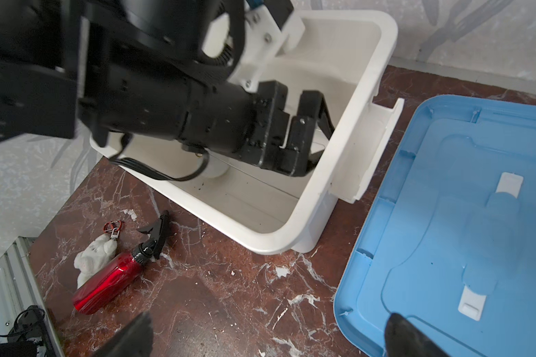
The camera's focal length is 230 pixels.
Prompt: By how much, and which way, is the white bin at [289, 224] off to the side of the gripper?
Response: 1.9 cm right

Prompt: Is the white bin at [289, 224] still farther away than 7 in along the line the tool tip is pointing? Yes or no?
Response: No

